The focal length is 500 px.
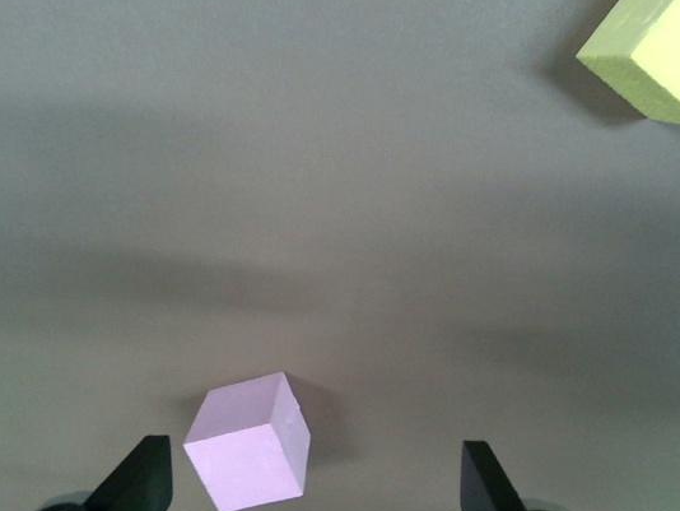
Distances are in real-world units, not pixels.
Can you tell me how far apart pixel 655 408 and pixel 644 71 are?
0.839ft

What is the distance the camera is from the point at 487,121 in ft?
0.94

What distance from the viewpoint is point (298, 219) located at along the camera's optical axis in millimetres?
311

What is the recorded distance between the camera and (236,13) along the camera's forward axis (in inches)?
10.66

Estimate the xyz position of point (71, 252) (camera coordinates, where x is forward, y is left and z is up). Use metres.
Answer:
(0.323, 0.175, 0.001)

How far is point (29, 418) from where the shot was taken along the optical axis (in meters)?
0.37

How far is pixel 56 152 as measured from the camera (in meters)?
0.30

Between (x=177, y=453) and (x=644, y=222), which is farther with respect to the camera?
(x=177, y=453)

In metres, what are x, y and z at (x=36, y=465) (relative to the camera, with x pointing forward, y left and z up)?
(0.387, 0.243, -0.168)

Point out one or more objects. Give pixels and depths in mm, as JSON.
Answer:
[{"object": "pink block", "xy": [248, 441], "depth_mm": 297}]

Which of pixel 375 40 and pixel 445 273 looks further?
pixel 445 273

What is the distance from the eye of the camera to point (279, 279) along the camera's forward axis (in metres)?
0.33

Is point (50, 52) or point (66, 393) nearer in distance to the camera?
point (50, 52)

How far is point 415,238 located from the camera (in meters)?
0.31

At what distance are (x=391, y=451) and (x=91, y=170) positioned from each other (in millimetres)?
288

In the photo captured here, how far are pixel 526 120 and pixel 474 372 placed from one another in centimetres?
17.3

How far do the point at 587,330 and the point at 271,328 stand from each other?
217 millimetres

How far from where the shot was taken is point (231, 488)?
1.014 feet
